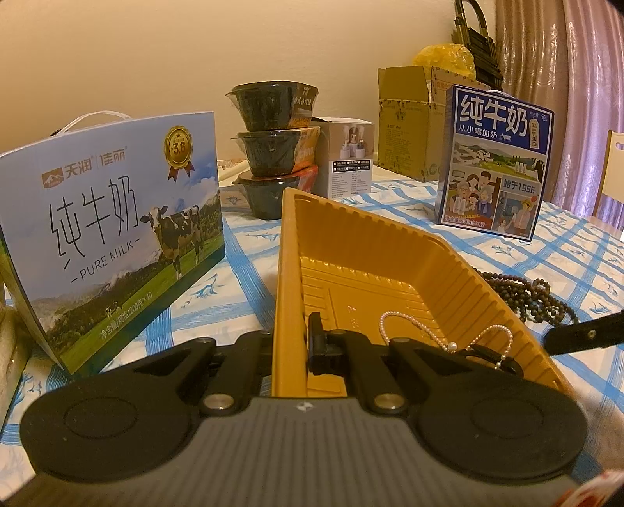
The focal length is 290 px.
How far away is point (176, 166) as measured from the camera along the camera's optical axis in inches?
11.10

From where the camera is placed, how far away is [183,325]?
0.901 ft

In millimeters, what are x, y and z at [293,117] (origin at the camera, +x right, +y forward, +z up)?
(-21, 503, 241)

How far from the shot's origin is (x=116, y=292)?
0.741ft

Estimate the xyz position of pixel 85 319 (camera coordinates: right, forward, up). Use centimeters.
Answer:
(-18.7, 19.1, -6.1)

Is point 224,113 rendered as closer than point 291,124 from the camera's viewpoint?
No

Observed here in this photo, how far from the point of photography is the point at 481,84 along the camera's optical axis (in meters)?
0.852

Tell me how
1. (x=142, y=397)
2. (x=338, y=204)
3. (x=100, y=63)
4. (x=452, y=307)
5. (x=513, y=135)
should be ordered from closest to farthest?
(x=142, y=397) < (x=452, y=307) < (x=338, y=204) < (x=513, y=135) < (x=100, y=63)

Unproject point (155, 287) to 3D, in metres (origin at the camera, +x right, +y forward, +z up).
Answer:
(-0.158, 0.278, -0.042)

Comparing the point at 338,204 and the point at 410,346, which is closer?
the point at 410,346

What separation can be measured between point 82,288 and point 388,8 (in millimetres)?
1685

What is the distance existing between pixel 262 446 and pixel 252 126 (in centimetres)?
52.7

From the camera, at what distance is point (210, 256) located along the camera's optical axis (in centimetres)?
37.2

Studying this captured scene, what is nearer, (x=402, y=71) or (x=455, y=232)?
(x=455, y=232)

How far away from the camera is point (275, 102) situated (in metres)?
0.465

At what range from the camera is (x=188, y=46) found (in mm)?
867

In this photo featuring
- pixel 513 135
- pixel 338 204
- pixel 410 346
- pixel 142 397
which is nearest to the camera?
pixel 142 397

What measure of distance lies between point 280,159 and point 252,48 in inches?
31.93

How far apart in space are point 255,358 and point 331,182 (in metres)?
0.602

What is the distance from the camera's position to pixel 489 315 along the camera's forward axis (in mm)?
228

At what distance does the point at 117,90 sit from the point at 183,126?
0.914 m

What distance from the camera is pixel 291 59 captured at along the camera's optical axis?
3.479 feet

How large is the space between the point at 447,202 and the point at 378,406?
556mm
